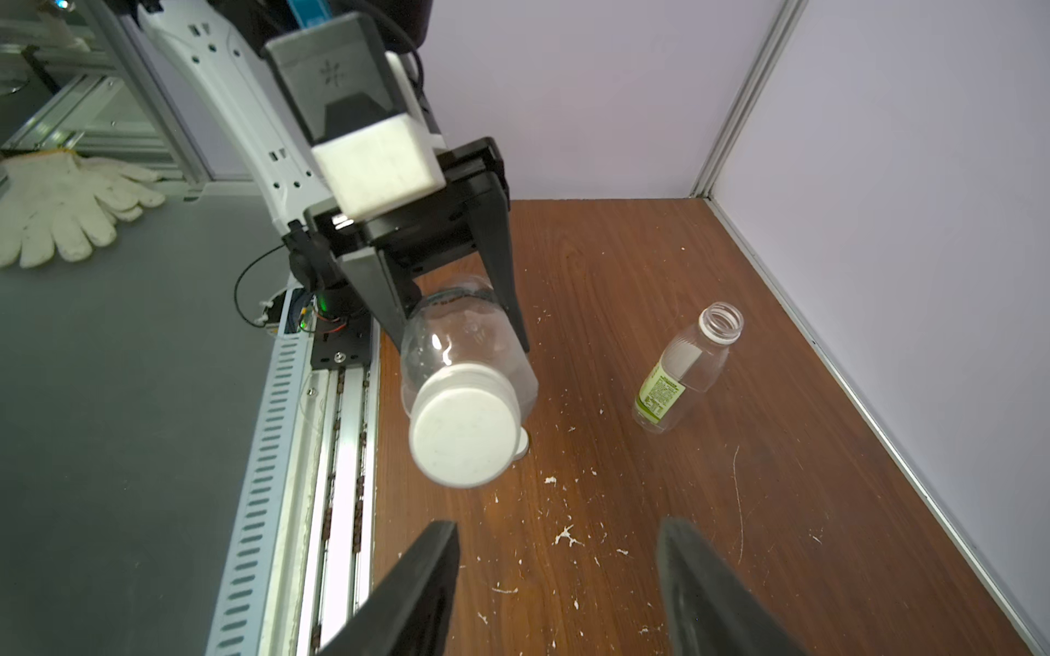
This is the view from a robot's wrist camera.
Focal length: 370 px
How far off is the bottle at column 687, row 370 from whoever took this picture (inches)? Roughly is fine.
16

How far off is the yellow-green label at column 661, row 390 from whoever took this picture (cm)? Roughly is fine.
43

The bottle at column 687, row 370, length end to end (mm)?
185

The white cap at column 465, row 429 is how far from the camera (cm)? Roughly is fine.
13

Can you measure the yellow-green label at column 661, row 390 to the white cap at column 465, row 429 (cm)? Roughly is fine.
35

